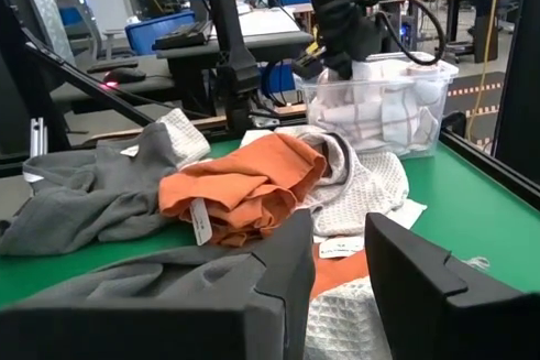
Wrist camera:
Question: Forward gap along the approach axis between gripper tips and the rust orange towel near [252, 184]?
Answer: Roughly 29.1 centimetres

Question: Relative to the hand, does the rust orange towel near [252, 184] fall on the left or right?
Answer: Left

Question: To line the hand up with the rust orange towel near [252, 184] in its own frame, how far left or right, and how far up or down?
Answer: Left by 7.6 centimetres, then down by 11.5 centimetres

